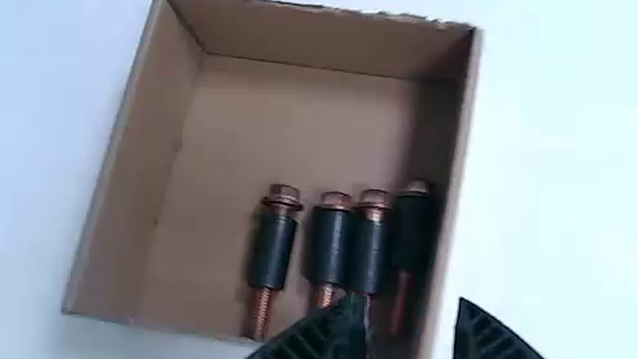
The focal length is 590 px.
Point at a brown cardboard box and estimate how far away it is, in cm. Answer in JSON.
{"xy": [253, 92], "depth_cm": 31.1}
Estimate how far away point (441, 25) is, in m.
0.260
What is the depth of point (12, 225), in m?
0.300
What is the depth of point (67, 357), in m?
0.281
